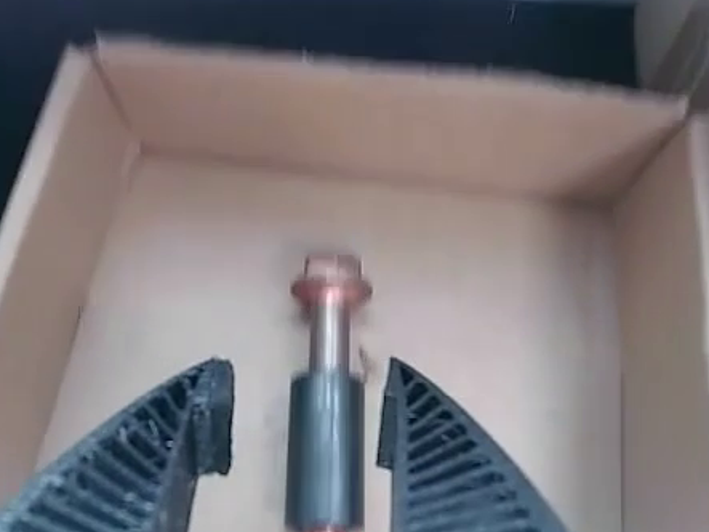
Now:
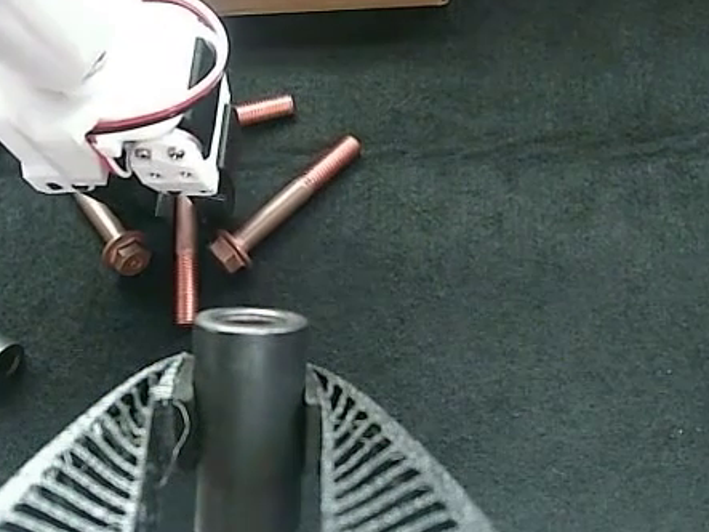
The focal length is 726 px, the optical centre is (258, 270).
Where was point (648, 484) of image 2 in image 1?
out of view
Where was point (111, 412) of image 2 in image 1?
on the gripper
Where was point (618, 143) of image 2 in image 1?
out of view
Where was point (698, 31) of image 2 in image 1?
out of view
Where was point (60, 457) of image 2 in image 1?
on the gripper
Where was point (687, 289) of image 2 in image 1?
out of view
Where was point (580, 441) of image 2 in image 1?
out of view
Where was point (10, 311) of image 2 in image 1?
out of view
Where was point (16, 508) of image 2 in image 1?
on the gripper
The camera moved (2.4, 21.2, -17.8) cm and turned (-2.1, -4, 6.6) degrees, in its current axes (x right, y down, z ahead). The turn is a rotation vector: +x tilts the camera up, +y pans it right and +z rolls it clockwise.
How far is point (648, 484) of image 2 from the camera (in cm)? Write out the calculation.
Same point in image 1: out of view, so can't triangulate
Depth by eye ≈ 24.1 cm
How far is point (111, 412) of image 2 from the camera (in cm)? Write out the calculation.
Same point in image 1: it moves with the camera, so can't triangulate
Depth by eye ≈ 11.5 cm
